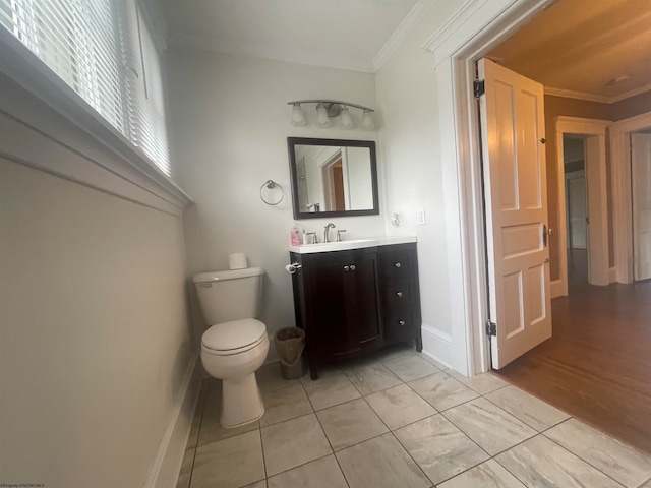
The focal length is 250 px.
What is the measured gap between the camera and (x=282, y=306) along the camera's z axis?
205 centimetres

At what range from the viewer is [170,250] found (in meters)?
1.41

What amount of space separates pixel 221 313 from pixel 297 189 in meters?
1.07

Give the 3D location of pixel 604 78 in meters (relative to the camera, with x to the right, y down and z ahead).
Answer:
(2.95, -1.75, 2.69)

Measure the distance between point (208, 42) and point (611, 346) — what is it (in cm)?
360

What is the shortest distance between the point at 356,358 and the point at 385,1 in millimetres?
2375

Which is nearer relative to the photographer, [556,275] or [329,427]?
[329,427]

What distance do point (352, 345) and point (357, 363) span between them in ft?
0.77

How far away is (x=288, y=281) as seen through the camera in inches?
81.2

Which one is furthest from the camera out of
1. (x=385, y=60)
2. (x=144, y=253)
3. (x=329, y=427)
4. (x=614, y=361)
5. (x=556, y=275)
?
(x=556, y=275)

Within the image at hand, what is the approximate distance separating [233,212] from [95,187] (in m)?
1.24

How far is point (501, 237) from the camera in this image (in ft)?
5.16

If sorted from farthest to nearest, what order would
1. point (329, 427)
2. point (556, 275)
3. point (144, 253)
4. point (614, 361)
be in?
point (556, 275)
point (614, 361)
point (329, 427)
point (144, 253)

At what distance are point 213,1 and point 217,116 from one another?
0.64 metres

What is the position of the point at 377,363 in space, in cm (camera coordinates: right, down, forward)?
(38, 87, 186)

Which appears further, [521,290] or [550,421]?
[521,290]

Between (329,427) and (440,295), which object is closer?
(329,427)

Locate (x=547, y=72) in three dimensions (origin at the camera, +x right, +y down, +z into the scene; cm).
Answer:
(219, -169, 251)

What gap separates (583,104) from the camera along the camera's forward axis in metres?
3.08

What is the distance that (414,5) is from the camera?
164cm

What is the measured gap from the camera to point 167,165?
1.66 metres

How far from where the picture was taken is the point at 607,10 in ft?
5.65

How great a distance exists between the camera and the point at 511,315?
64.7 inches
